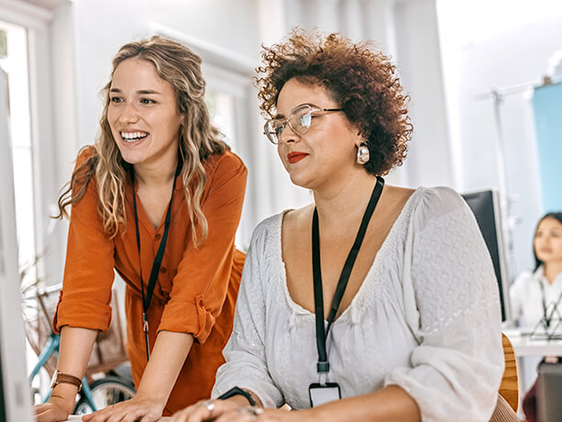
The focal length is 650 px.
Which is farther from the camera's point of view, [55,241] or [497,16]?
[497,16]

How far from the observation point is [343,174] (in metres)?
1.44

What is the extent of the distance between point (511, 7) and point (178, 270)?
5.30 metres

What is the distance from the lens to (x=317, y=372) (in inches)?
49.7

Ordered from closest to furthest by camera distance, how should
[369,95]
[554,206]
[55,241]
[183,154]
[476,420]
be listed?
[476,420] < [369,95] < [183,154] < [55,241] < [554,206]

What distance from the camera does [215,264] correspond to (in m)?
1.60

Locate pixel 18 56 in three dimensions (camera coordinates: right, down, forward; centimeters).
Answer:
(-131, -77, 330)

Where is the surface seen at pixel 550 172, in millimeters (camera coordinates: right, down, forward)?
(2247, -325, 5361)

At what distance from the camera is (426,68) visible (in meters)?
5.77

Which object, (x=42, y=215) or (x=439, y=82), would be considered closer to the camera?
(x=42, y=215)

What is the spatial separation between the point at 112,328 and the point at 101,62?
1.43m

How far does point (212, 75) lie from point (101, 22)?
1.21 metres

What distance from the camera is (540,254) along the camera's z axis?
425 cm

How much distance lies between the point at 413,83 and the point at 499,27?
1049 millimetres

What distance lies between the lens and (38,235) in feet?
10.7

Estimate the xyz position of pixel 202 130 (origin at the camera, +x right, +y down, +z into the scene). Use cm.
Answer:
(-22, -22, 181)

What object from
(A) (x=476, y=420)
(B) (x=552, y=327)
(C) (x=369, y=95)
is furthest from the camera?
(B) (x=552, y=327)

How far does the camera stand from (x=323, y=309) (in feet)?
4.24

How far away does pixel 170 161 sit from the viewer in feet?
5.81

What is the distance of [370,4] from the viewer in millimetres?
5877

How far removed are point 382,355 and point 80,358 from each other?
734 millimetres

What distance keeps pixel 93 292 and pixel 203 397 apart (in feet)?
1.30
